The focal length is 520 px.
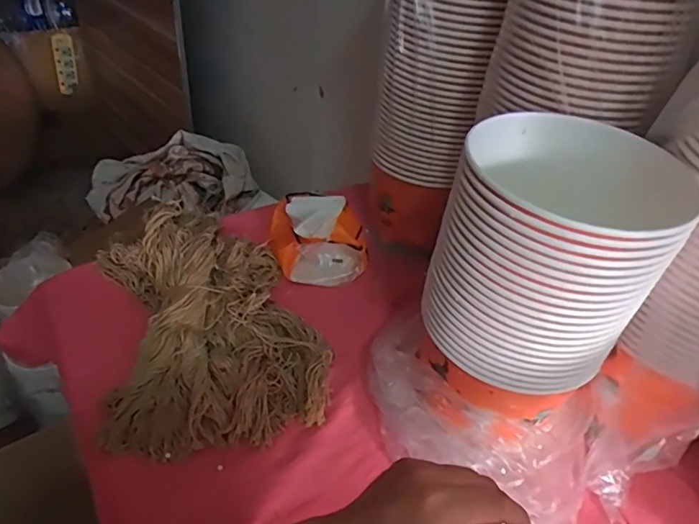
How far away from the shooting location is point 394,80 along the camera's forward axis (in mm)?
609

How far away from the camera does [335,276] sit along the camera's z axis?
694mm

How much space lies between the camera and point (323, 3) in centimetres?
102.2

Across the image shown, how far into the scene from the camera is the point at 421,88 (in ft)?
1.962

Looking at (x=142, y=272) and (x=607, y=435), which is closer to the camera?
(x=607, y=435)

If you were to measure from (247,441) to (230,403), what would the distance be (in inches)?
1.59

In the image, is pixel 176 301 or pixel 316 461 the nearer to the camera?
pixel 316 461

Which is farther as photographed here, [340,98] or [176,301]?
[340,98]

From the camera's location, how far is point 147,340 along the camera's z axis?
555 mm

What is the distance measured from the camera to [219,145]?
4.277 ft

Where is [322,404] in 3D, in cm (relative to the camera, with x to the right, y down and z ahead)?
(-2.9, 14.7, 53.9)

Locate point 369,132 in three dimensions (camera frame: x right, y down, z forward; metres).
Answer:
(0.042, -0.280, 1.127)

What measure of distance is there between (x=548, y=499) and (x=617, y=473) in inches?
3.02

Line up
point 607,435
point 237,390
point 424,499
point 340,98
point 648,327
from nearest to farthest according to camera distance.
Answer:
point 424,499 → point 648,327 → point 607,435 → point 237,390 → point 340,98

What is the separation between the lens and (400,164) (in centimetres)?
66.9

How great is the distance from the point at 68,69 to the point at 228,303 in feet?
6.108

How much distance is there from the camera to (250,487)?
18.95 inches

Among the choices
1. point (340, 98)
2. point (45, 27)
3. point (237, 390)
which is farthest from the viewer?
point (45, 27)

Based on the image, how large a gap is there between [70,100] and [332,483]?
6.941ft

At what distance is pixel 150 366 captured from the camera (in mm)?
534

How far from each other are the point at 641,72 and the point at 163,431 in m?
0.529

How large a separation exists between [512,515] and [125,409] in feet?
1.209

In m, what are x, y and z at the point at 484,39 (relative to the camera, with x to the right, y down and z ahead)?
(0.141, -0.235, 0.557)
